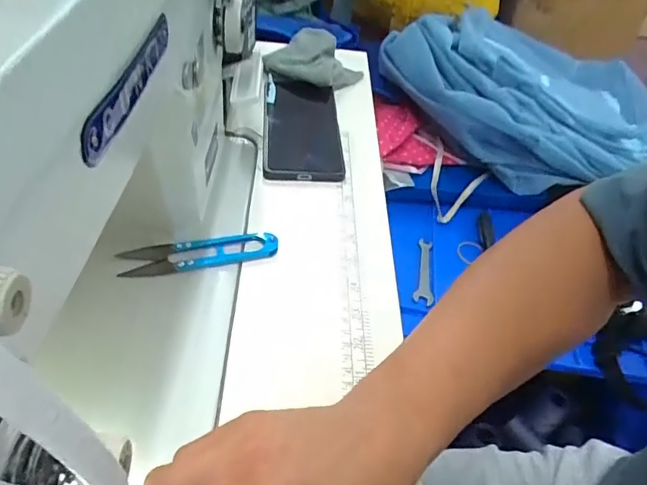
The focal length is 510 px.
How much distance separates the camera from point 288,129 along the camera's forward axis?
2.014 feet

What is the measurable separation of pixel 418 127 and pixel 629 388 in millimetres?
527

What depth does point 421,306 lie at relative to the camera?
2.390ft

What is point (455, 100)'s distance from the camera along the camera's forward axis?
0.840 meters

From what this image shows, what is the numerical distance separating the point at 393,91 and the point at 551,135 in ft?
0.933

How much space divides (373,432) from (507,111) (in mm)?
721

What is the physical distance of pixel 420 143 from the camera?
91.8 cm

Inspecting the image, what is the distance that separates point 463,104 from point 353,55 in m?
0.265

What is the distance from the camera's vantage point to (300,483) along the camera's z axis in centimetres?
21.9

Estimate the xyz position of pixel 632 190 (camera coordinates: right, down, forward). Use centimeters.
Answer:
(19.9, -3.3, 32.8)

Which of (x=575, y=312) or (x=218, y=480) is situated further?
(x=575, y=312)

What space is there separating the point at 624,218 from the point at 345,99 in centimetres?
32.8

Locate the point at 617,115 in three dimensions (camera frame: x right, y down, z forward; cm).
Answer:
(74.2, -32.0, 128.4)

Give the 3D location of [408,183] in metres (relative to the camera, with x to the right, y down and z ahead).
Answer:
(0.143, -0.100, 0.858)

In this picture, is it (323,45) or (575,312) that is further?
(323,45)

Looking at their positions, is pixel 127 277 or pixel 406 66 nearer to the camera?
pixel 127 277

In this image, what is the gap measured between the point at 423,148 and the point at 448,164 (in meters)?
0.056

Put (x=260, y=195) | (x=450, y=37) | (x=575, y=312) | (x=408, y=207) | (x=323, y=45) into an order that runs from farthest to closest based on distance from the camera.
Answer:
(x=450, y=37), (x=408, y=207), (x=323, y=45), (x=260, y=195), (x=575, y=312)

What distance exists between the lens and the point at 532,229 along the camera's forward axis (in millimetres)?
355

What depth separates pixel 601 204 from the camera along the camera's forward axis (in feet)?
1.126

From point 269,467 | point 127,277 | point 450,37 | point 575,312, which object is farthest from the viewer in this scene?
point 450,37

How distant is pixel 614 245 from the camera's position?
32.3 cm

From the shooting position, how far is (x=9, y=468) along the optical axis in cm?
15.4
